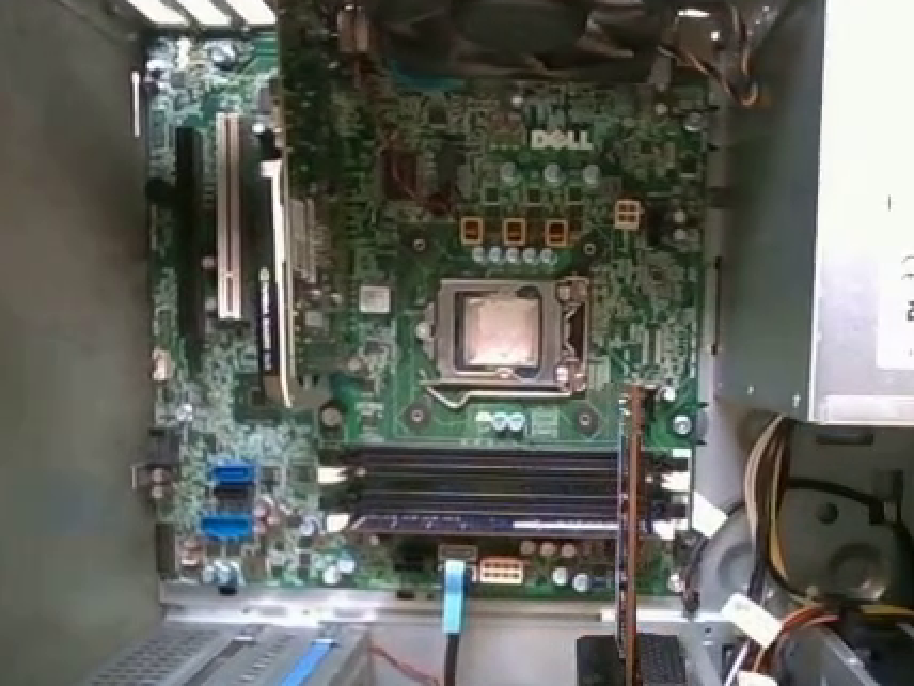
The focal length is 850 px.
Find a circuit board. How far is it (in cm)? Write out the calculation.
Location: (505, 221)
Endpoints: (153, 296), (701, 310)
Size in pixels = √((701 - 153)² + (310 - 296)²) = 548 px
True size ≈ 24.5 cm
Distance = focal length × true size / size in pixels = 850 × 24.5 / 548 = 38.0 cm
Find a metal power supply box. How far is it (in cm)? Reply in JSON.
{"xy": [912, 278], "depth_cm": 23.2}
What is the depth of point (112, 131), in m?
0.347
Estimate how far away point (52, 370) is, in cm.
30.8
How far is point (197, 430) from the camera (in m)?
0.381
